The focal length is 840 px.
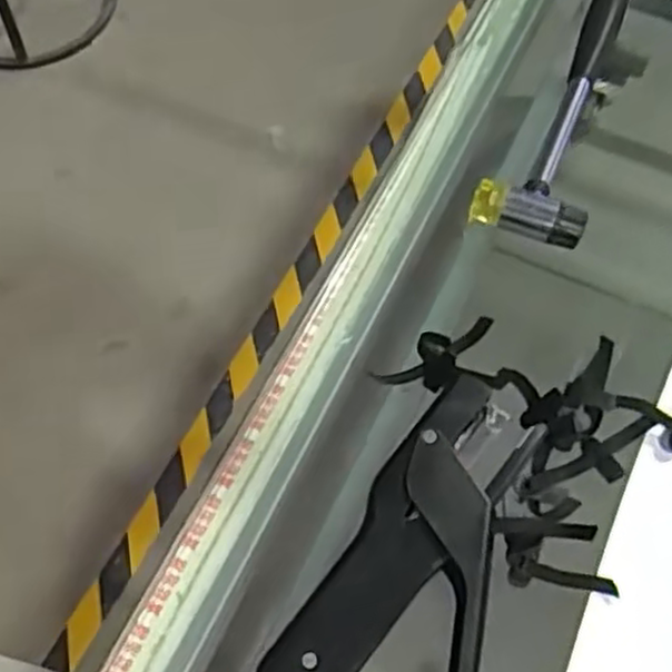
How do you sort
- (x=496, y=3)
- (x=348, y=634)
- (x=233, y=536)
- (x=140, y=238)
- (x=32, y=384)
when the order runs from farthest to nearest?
(x=140, y=238) > (x=32, y=384) > (x=496, y=3) > (x=233, y=536) > (x=348, y=634)

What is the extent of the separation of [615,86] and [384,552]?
1.27 m

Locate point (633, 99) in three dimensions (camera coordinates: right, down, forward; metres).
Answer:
(0.508, -0.404, 1.463)

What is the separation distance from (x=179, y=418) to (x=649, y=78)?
0.96 meters

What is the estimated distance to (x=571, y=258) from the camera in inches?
59.95

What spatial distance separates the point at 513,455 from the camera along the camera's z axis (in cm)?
39.6

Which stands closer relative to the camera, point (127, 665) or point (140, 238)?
point (127, 665)

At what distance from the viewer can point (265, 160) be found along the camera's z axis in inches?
59.12

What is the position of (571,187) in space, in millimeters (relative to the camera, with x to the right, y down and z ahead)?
(420, -265, 1523)

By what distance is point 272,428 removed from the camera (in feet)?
1.41

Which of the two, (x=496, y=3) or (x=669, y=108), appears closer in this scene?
(x=496, y=3)

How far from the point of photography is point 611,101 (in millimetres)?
1478

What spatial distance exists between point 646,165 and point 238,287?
747 millimetres

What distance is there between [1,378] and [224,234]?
0.44 m

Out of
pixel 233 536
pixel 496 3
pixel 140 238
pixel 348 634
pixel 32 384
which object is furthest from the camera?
pixel 140 238

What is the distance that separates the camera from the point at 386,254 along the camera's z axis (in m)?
0.48

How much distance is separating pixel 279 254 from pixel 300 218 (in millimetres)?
69

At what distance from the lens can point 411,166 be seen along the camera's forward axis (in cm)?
50.3

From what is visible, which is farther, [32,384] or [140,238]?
[140,238]

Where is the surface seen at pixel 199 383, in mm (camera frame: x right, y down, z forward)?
(-218, 76, 1335)

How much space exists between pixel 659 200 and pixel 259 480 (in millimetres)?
1230

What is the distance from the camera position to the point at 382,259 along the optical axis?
1.582ft

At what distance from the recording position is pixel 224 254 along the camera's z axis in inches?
56.51
